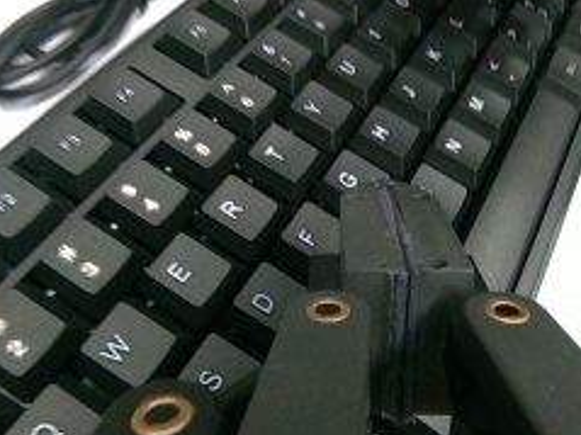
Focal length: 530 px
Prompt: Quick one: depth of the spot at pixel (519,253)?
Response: 13.3 cm

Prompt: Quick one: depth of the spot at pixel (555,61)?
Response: 16.6 cm

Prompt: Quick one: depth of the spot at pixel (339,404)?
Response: 5.3 cm

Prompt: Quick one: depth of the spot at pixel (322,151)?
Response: 13.8 cm

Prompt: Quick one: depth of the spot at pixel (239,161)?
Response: 13.6 cm

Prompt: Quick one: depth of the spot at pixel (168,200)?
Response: 12.4 cm

